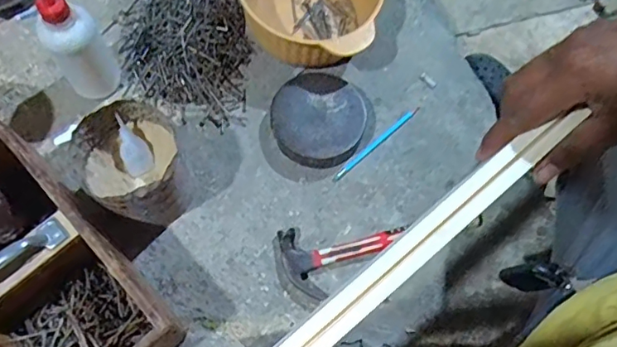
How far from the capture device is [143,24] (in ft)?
2.772

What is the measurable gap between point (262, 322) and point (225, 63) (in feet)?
1.290

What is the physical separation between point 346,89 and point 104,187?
1.191 feet

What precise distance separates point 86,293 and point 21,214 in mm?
138

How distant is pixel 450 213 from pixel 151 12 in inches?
26.73

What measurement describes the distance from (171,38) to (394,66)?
13.84 inches

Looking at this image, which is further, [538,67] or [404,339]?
[404,339]

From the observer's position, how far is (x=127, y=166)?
699mm

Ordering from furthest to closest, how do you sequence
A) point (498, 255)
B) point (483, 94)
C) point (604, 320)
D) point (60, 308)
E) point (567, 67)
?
1. point (483, 94)
2. point (498, 255)
3. point (60, 308)
4. point (604, 320)
5. point (567, 67)

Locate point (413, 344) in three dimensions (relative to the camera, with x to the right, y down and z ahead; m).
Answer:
(0.140, 0.228, 0.712)

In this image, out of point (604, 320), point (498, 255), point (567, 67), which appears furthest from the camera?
point (498, 255)

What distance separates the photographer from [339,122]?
2.522ft

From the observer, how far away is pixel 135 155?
0.697 metres

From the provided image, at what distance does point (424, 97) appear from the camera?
0.833 m

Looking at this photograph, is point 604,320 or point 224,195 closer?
point 604,320

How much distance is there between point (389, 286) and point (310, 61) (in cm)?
52.6

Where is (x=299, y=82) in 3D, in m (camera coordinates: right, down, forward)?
(-0.013, -0.134, 0.785)

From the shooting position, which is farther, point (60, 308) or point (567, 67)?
point (60, 308)

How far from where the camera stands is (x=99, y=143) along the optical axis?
2.281 feet

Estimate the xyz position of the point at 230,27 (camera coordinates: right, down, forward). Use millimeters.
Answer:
(-124, -232, 850)

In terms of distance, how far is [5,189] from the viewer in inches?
26.31

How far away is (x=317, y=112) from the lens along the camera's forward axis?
77.2 centimetres

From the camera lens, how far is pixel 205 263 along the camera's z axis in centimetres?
72.5
